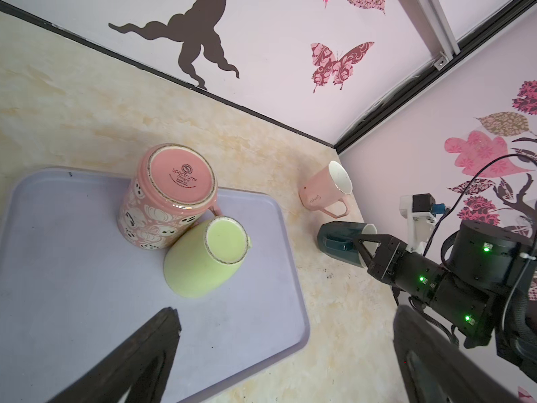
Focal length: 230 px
the dark mug near 337,232 horizontal offset from tool tip ... 11.6 centimetres to the right
the pink ghost-patterned mug near 171,193 left/right of gripper ... left
range to the pale green ceramic mug near 205,258 from gripper tips ... 17.3 centimetres
tool tip to the dark mug near 337,232 along axis ... 33.1 centimetres
